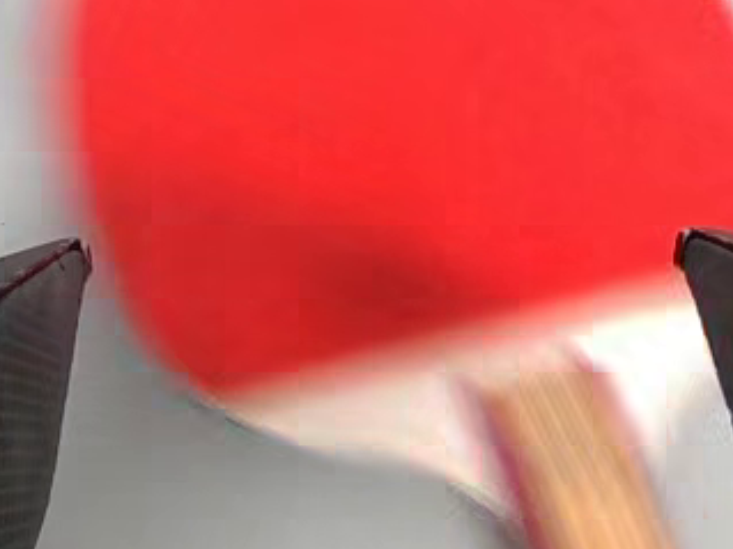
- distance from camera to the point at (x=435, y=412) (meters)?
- 0.178 m
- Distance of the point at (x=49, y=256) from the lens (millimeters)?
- 93 mm
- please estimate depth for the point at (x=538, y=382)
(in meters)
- 0.184 m
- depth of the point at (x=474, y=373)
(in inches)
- 7.1 in
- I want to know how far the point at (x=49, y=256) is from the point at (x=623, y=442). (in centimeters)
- 12.5 cm
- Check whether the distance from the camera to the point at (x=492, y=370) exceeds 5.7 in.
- Yes
